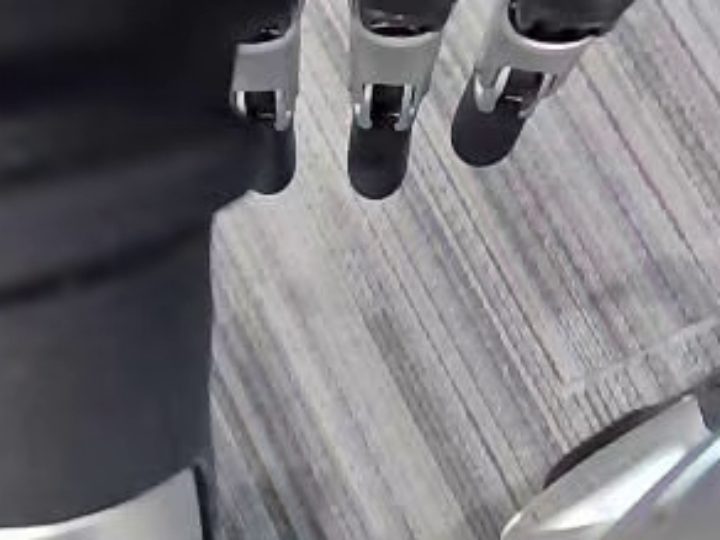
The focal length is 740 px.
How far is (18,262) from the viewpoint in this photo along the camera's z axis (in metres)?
0.05

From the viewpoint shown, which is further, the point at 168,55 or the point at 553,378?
the point at 553,378

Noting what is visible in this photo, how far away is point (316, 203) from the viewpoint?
2.145 ft

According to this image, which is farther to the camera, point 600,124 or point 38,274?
point 600,124

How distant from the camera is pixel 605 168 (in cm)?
59.9

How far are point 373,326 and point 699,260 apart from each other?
0.780 ft

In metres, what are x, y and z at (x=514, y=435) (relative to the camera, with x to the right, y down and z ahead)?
(0.116, 0.127, 0.579)

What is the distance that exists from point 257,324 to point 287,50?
51.0cm

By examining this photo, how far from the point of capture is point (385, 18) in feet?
0.51

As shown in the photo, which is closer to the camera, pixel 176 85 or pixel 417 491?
pixel 176 85

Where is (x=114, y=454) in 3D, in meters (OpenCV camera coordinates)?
(-0.020, 0.015, 0.057)

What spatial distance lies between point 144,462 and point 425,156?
0.59 m

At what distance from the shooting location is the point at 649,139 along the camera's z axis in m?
0.59

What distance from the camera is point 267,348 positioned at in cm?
64.3

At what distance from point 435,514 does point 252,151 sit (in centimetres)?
55.9

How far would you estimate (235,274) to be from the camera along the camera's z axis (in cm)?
66.2

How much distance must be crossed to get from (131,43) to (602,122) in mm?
594

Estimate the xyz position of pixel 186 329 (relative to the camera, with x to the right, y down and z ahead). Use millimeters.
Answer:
(-15, 5, 62)

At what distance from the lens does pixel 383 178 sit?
230 mm

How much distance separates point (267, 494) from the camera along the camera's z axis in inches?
24.38
